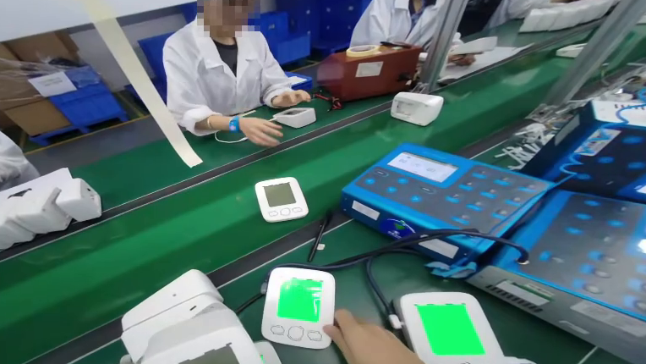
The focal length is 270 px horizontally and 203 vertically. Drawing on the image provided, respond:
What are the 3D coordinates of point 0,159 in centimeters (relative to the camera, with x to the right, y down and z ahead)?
(-104.6, -10.8, 68.5)

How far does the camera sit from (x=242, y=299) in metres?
0.39

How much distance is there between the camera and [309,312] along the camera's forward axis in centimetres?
36.0

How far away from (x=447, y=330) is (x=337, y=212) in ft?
0.94

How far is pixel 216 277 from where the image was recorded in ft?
1.39

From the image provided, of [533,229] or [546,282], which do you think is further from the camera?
[533,229]

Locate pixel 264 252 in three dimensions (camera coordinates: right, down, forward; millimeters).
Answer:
(-105, 172, 473)

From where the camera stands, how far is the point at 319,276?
0.39 meters

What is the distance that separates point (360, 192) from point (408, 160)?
120 millimetres

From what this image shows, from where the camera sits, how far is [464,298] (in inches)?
15.25

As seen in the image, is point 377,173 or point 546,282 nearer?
point 546,282

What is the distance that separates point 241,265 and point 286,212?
0.17m

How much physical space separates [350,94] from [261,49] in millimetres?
371

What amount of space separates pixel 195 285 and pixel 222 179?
41.4 cm

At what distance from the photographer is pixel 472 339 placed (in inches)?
14.14

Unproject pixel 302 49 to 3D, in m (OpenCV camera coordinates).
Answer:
(-0.290, -2.193, 3.655)

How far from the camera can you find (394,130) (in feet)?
3.05

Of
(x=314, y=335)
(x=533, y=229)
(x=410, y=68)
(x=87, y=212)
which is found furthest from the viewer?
(x=410, y=68)

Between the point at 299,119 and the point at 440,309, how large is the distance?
0.73 m

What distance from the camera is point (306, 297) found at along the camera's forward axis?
37.1cm

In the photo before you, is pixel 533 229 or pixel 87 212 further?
pixel 87 212

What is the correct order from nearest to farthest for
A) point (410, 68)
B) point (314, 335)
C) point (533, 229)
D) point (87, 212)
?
point (314, 335), point (533, 229), point (87, 212), point (410, 68)

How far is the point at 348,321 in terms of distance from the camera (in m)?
0.34
